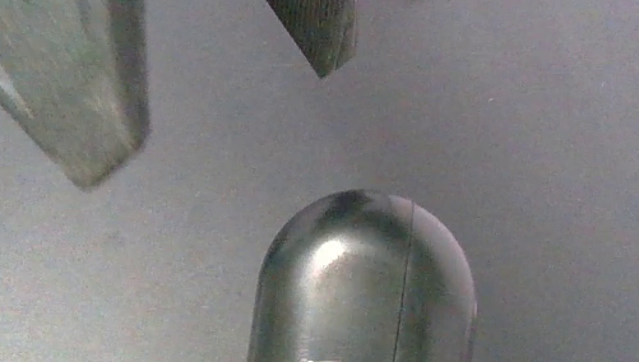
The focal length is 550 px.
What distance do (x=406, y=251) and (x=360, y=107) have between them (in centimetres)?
33.9

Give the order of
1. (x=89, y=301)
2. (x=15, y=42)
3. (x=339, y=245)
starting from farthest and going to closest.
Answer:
(x=89, y=301) > (x=339, y=245) > (x=15, y=42)

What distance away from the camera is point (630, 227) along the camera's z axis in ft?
1.355

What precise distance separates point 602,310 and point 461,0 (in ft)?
0.970

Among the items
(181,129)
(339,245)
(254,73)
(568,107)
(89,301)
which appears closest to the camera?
(339,245)

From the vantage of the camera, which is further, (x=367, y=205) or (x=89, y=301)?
(x=89, y=301)

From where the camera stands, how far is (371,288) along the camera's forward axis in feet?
0.299

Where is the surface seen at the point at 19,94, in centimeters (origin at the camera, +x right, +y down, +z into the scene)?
(-3.6, -1.1, 6.7)

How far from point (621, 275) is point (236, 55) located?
1.080ft

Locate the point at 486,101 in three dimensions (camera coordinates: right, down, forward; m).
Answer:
(0.138, -0.066, 0.451)

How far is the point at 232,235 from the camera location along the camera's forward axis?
1.175 feet

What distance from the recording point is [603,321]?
371 mm

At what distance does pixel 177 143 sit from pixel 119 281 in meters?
0.102

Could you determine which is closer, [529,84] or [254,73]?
[254,73]

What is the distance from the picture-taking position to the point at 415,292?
0.299 feet

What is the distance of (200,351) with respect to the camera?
1.053 ft

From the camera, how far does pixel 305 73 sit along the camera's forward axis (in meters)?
0.433

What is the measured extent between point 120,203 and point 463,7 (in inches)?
13.65

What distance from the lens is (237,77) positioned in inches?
16.57

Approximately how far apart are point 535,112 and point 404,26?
13.3 centimetres

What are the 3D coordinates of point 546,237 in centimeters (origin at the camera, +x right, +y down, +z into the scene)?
(16.4, 4.1, 39.6)

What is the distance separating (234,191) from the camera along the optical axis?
374 millimetres
